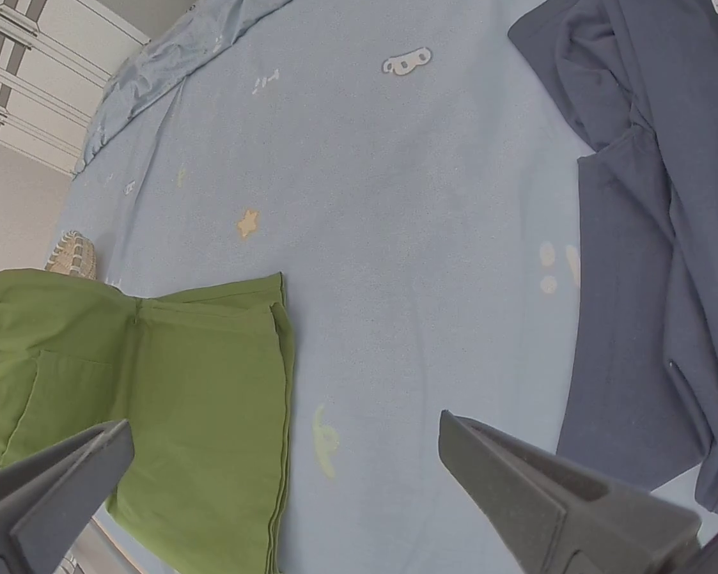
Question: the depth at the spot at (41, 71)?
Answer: 0.916 m.

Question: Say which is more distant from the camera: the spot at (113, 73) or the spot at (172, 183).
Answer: The spot at (113, 73).

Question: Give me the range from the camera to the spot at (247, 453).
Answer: 0.254 m.

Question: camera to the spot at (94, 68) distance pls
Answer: 1.009 m.

